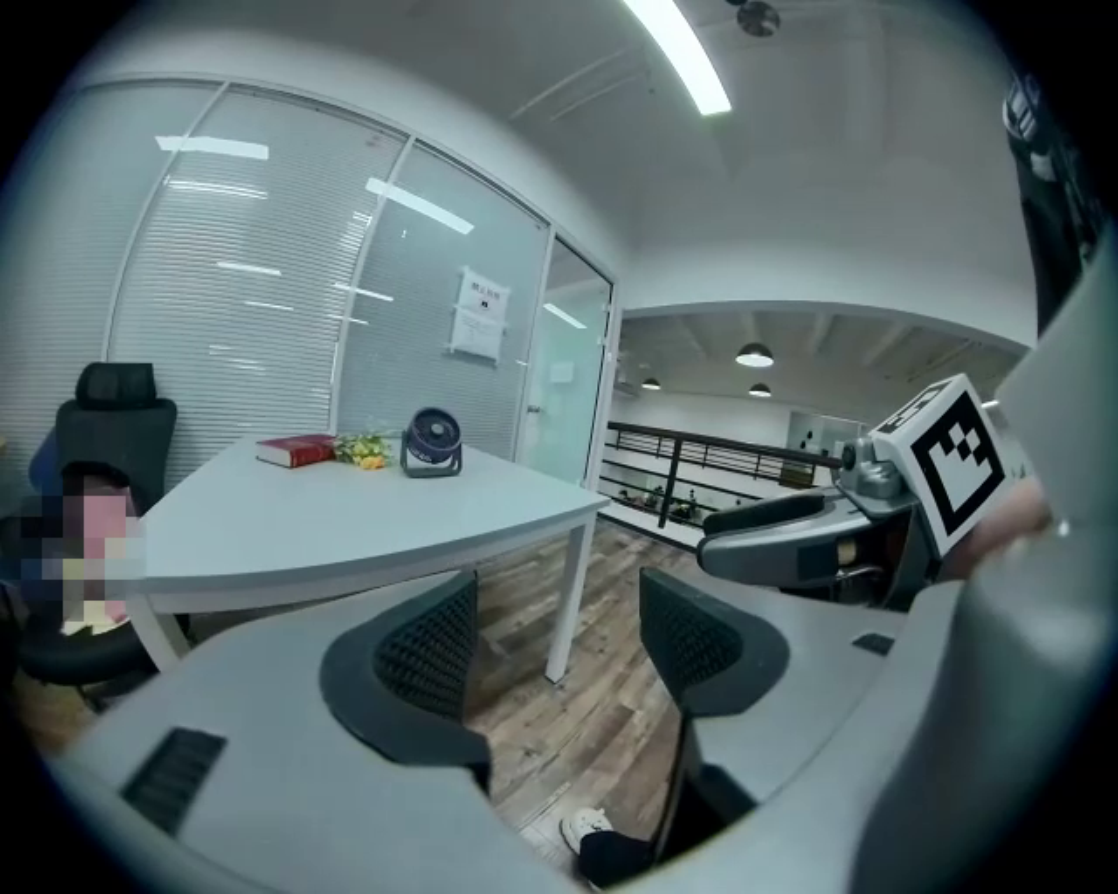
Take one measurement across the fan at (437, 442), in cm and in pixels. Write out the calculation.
Actual size ≈ 15.9 cm
Edge pixels: (402, 442), (460, 442)
Size in the image = 460 - 402 = 58 px
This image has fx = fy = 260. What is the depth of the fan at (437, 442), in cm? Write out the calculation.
Distance from the camera = focal length * actual size / size in the image = 260 * 15.9 / 58 = 71.3 cm
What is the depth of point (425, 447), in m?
0.650
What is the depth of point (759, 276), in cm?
170.1
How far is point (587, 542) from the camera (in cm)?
74.9
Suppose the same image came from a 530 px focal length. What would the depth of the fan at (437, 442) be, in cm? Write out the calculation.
Distance from the camera = focal length * actual size / size in the image = 530 * 15.9 / 58 = 145.3 cm
